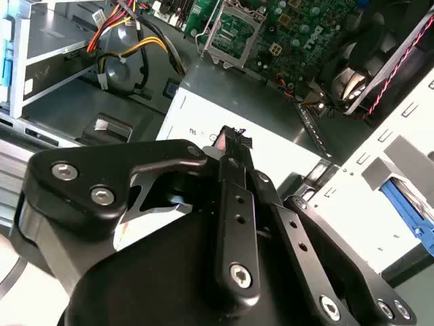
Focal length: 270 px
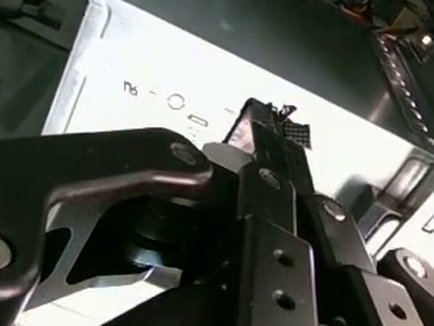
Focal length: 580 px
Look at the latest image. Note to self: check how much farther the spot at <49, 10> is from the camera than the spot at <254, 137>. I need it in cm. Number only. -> 20.6
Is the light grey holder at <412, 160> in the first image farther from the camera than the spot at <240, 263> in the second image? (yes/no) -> yes
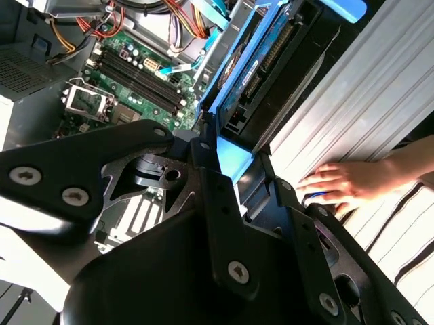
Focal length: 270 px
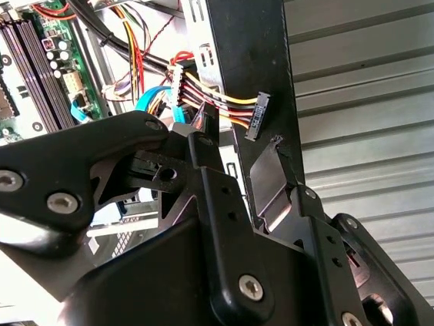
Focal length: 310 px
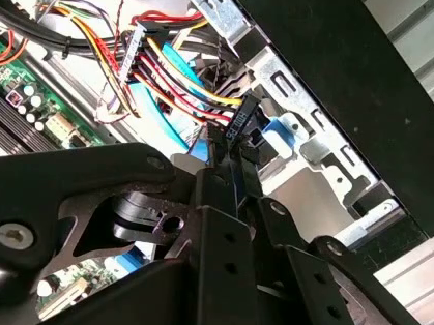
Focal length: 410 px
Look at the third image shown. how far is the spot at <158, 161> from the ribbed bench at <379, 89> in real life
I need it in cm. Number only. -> 45.1
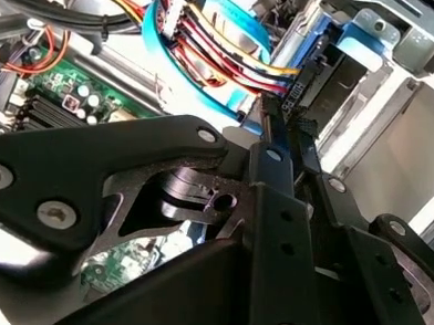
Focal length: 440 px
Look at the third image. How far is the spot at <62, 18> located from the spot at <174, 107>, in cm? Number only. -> 20.3
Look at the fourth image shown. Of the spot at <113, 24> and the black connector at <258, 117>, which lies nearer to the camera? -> black connector at <258, 117>
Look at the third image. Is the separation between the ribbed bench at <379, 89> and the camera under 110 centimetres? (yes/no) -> yes
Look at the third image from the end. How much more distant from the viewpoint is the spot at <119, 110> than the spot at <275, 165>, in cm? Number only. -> 20.9
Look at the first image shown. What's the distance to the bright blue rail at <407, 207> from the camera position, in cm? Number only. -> 32.5
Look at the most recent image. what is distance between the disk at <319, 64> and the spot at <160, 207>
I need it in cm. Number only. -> 9.1
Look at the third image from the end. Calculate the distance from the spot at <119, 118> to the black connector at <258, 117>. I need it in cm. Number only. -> 7.6
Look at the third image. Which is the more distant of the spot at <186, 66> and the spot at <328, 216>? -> spot at <186, 66>
